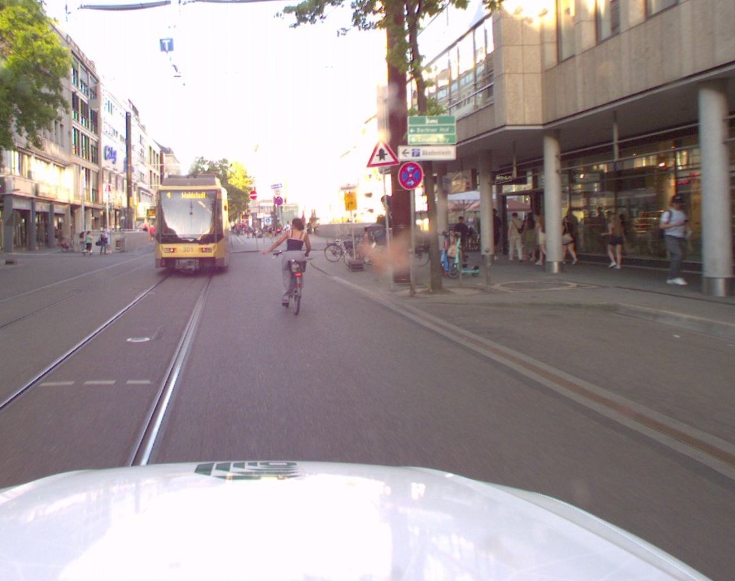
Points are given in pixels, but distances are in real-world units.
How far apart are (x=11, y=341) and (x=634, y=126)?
16.2 meters

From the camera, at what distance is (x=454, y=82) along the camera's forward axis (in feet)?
70.6

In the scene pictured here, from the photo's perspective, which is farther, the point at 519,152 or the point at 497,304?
the point at 519,152

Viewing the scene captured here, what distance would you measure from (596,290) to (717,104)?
5.09 m

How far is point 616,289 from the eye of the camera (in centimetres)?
1426

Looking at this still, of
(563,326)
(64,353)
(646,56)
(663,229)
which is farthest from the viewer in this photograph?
(663,229)

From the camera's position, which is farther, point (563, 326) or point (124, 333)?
point (563, 326)

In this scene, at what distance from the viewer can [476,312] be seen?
11.6m

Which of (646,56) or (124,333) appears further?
(646,56)

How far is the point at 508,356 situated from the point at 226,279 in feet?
39.2

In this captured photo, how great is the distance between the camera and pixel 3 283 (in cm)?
1660

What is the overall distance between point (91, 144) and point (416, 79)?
55.9 meters

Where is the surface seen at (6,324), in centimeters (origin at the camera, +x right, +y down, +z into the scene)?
(-613, 62, 968)

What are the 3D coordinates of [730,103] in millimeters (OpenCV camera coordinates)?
(7550, -4068, 15042)

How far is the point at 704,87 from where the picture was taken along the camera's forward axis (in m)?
12.3

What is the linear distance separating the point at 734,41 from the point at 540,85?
20.4 ft

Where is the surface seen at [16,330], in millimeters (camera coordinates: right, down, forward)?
(-5540, 668, 9045)

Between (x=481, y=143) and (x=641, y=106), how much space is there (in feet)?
18.7

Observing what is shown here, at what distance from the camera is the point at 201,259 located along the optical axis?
1967 cm

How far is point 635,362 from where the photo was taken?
7648mm

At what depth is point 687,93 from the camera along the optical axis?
1351cm

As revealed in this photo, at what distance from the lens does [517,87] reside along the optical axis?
56.0ft

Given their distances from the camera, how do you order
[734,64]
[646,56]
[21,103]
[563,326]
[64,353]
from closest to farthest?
[64,353], [563,326], [734,64], [646,56], [21,103]
